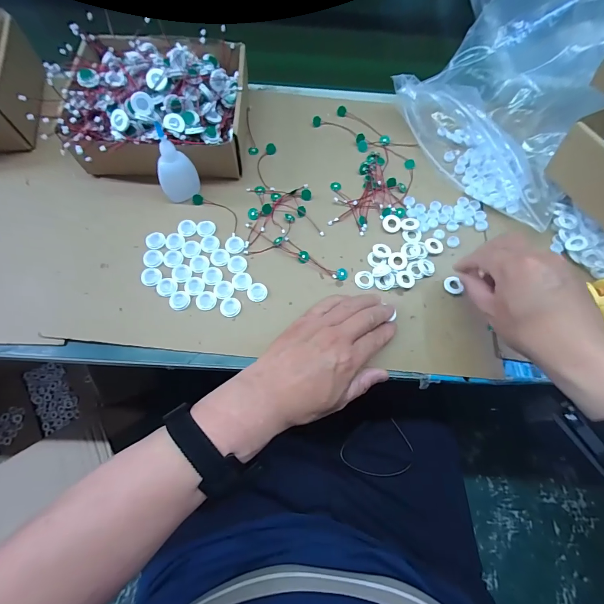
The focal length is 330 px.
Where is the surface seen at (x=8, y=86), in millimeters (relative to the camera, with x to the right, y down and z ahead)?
(-373, -274, 425)

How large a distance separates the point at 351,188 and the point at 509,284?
242 mm

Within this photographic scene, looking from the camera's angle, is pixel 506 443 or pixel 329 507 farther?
pixel 506 443

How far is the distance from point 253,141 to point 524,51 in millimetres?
488

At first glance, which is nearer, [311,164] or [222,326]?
[222,326]

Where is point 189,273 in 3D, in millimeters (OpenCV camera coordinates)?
(-133, -34, 395)

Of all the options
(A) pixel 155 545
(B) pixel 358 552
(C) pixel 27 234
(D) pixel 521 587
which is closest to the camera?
(A) pixel 155 545

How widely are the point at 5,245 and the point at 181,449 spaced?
1.124 feet

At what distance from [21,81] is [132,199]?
0.711 feet

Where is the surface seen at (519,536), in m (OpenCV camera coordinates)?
(0.598, 0.643, 0.916)

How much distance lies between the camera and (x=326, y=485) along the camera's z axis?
438mm

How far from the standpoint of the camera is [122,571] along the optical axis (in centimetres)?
22.7

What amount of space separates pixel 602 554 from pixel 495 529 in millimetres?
286

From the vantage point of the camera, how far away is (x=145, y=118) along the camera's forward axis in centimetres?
37.5

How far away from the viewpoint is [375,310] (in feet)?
1.133

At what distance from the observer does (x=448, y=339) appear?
38.3cm

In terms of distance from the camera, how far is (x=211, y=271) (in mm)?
398

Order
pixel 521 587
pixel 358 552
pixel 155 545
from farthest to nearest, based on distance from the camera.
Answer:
pixel 521 587 > pixel 358 552 > pixel 155 545

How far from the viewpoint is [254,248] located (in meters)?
0.414

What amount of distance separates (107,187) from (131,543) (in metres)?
0.411

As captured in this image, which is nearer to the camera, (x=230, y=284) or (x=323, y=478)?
(x=230, y=284)

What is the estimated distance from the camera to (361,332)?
331 millimetres

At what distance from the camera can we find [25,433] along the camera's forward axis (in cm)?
96.8
